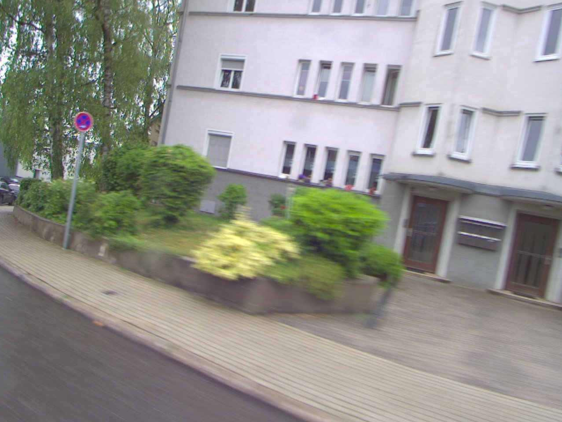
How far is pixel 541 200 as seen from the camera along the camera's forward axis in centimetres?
1151

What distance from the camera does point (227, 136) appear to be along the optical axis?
17.1m

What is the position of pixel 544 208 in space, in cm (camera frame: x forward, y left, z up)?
(1229, -712, 7)

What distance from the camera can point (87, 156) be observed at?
1972cm

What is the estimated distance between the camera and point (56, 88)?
47.5 ft

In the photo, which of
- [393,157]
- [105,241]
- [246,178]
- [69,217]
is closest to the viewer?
[105,241]

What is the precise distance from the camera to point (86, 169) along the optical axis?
77.1 ft

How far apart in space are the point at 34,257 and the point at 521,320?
9.71 meters

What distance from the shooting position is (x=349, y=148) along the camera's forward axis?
15.5m

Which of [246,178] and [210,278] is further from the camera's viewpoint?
[246,178]

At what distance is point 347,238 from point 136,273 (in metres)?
3.81

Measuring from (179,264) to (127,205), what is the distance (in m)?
2.66

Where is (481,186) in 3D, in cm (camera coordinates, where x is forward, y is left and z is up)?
(1275, -567, 67)

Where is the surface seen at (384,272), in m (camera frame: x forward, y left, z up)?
(10.10, -2.34, -1.36)

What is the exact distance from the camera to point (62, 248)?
9793mm

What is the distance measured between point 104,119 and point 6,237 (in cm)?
664

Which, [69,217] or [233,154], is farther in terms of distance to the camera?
[233,154]

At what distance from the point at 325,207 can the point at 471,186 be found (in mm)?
7121

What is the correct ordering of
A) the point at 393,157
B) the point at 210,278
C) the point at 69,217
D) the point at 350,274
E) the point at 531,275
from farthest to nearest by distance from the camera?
the point at 393,157 > the point at 531,275 > the point at 69,217 > the point at 350,274 > the point at 210,278

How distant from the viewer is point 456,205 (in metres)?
13.1

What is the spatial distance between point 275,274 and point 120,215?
14.4 ft

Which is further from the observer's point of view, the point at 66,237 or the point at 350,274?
the point at 66,237

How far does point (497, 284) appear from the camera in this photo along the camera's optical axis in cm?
1267
